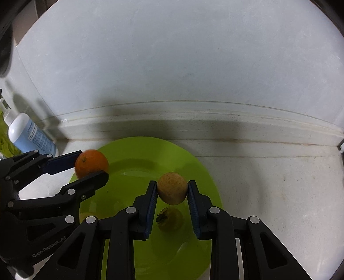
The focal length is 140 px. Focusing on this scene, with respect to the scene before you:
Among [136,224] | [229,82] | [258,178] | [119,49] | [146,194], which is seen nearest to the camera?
[136,224]

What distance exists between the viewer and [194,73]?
14.1 centimetres

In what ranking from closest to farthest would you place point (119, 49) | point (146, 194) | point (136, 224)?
point (136, 224) → point (146, 194) → point (119, 49)

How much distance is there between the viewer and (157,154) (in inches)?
7.24

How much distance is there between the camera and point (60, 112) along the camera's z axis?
0.199 m

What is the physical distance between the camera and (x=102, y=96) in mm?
173

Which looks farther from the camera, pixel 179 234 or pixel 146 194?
pixel 179 234

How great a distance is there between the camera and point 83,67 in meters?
0.131

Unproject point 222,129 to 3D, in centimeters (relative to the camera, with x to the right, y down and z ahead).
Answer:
(7.3, -1.6, 18.9)

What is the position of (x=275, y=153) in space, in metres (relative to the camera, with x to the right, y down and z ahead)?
(0.179, 0.020, 0.185)

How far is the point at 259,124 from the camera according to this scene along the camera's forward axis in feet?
0.561

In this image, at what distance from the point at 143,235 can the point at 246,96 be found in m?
0.186

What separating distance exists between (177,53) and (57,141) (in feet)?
1.069

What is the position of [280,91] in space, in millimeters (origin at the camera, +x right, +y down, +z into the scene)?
(147, -69, 134)

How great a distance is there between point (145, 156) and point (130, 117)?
62 millimetres

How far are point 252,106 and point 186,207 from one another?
6.31 inches

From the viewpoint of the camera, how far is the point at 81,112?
20.0 centimetres

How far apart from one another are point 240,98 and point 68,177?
312 millimetres

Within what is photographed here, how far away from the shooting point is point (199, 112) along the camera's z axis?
7.10 inches

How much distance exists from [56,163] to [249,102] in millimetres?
252

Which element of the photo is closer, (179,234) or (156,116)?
(179,234)

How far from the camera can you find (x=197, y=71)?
0.454ft
